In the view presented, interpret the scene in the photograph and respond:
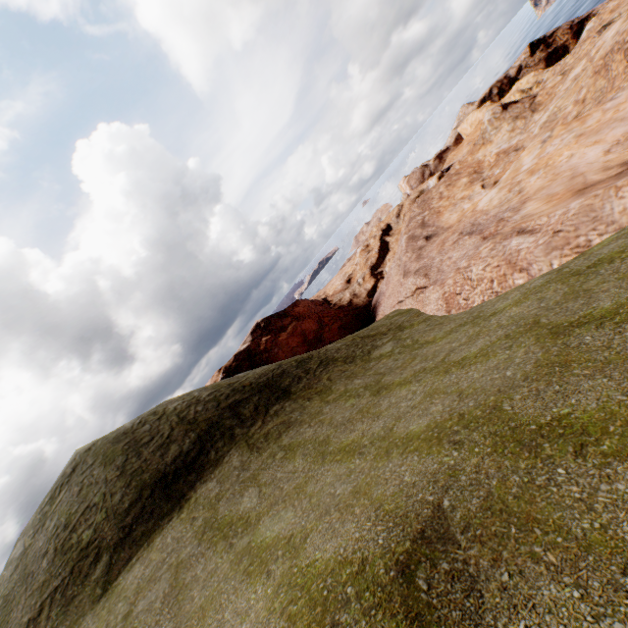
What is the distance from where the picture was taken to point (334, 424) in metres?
11.0

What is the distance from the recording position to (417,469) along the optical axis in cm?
539

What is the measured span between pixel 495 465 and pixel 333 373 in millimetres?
11425

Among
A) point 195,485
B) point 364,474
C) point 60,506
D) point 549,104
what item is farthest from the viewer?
point 549,104

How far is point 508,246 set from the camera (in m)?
12.4

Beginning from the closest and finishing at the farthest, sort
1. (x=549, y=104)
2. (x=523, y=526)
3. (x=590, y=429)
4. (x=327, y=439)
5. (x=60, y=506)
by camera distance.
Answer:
(x=523, y=526) → (x=590, y=429) → (x=327, y=439) → (x=60, y=506) → (x=549, y=104)

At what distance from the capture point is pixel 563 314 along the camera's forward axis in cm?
703

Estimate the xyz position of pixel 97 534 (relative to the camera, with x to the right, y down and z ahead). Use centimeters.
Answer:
(-841, 857, 1221)

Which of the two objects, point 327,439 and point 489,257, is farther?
point 489,257

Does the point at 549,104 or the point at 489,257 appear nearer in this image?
the point at 489,257

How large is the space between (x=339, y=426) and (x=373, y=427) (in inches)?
77.9

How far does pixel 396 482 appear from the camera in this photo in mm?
5410

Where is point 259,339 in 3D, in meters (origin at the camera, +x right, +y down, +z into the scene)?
(-5.52, 2.54, 31.83)

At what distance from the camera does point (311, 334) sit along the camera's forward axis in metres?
34.2

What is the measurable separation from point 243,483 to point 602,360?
34.5 ft

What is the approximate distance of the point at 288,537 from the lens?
21.8 feet

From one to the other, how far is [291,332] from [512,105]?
32.6m

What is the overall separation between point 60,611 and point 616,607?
15224 millimetres

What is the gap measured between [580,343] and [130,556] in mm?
14734

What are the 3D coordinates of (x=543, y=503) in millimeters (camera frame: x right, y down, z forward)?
(2675, 2217, 3666)

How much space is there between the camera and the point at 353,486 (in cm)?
655

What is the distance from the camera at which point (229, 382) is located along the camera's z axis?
19984mm

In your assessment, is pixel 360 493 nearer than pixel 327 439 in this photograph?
Yes
